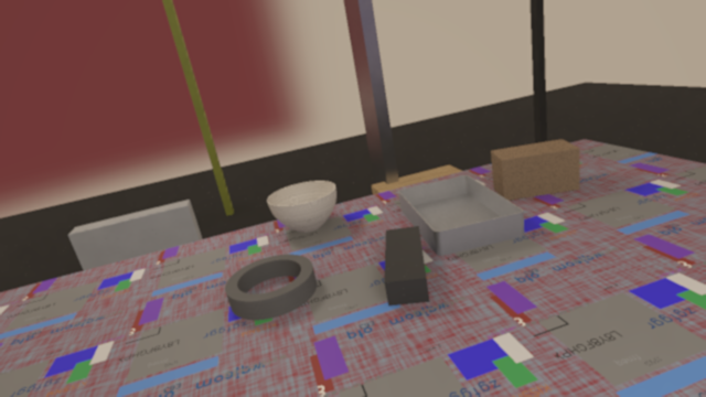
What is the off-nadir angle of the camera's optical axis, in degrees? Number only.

71

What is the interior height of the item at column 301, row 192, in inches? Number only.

2.1

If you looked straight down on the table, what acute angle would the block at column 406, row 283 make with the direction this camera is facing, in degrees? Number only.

9

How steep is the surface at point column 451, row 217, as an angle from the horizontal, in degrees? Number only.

0

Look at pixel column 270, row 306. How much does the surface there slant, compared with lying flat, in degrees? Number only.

90

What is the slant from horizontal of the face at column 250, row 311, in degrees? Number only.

90

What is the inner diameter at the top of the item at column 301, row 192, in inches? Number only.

4.1

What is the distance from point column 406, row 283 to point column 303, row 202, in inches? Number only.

12.8

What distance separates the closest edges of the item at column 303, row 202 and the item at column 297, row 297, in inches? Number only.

3.4

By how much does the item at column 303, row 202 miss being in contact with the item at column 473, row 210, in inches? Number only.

3.8

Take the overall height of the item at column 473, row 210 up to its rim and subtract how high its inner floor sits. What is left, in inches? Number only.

1.2

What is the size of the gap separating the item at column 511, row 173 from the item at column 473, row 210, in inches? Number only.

1.2

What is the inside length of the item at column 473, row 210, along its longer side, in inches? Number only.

6.8

